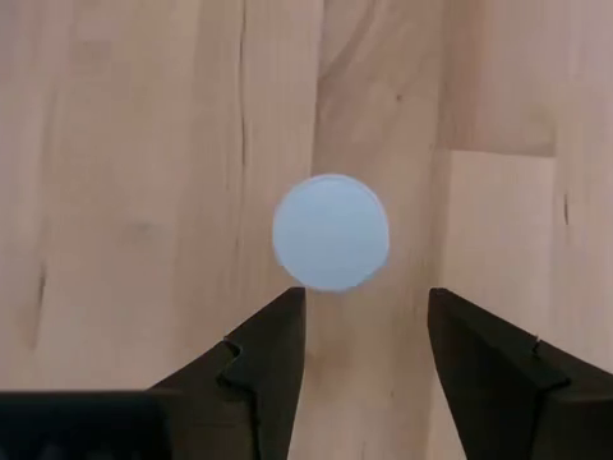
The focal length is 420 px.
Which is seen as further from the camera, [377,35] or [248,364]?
[377,35]

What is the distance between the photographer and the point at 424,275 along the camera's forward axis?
14.4cm

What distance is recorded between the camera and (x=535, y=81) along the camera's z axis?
149 millimetres

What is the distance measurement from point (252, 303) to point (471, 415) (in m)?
0.08

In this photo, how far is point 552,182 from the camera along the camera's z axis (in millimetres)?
146

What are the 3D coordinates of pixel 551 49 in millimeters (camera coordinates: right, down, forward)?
(93, -69, 150)

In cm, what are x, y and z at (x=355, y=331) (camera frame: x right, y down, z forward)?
(1.7, 3.5, 14.3)

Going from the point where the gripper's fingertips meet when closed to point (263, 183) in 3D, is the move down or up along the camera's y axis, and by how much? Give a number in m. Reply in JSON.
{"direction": "up", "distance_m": 0.036}

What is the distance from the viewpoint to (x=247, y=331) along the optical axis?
7.7 centimetres

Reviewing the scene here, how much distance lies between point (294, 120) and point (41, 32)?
96 mm

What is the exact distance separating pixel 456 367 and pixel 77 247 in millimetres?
130

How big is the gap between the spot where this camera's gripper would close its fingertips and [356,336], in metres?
0.04

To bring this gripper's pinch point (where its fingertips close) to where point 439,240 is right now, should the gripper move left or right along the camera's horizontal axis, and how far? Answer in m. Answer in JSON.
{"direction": "right", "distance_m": 0.030}

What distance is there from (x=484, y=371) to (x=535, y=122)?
11.2 cm

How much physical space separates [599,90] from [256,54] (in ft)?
0.43

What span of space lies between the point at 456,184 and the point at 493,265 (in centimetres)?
3.2

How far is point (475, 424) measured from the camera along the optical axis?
0.08 meters

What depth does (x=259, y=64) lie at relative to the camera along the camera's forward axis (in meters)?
0.15

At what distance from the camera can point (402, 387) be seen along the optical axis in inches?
5.57

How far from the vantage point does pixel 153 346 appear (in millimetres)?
145

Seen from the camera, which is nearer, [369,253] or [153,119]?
[369,253]

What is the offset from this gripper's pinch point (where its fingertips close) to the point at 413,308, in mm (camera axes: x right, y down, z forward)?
(20, 9, 35)

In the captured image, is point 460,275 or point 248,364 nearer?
point 248,364

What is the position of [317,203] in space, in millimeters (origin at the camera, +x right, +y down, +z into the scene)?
(2, -5, 81)

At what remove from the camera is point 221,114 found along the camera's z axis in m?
0.15
